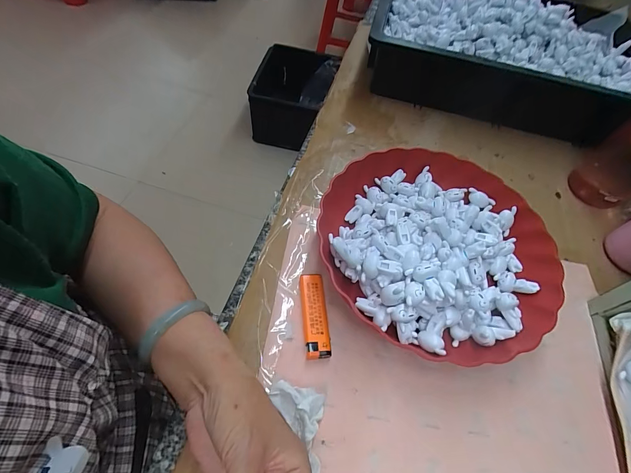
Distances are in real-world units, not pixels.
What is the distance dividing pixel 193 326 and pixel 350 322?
14.5 cm

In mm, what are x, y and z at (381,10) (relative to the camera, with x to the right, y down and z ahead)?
(111, -382, 555)

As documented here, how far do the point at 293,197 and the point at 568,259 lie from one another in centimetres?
34.6

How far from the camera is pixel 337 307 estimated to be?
1.080 feet

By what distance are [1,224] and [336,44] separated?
2.385m

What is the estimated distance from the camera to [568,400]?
30.6 cm

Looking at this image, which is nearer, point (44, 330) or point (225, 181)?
point (44, 330)

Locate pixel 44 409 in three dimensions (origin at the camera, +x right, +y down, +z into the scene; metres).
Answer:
(-0.147, 0.094, 0.178)

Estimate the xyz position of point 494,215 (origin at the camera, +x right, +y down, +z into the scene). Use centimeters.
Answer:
(20.7, -2.4, 38.0)

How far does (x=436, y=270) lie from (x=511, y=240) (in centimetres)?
14.1

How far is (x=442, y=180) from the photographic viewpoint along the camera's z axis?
41.7 centimetres

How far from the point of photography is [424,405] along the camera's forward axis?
290mm

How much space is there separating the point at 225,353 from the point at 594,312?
15.50 inches

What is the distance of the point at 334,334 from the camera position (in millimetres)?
313

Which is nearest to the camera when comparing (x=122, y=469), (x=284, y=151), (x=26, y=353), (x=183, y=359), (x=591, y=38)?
(x=26, y=353)

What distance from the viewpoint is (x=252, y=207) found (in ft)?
4.307

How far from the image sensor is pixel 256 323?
0.311m

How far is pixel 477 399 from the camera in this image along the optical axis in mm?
298

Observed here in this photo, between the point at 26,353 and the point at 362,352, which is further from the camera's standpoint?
the point at 362,352

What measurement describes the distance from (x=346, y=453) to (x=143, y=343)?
0.187m

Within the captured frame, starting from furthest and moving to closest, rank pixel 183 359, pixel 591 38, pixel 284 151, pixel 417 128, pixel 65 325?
pixel 284 151 > pixel 591 38 > pixel 417 128 > pixel 183 359 > pixel 65 325

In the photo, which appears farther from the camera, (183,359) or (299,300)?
(299,300)

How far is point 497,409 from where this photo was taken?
0.973 feet
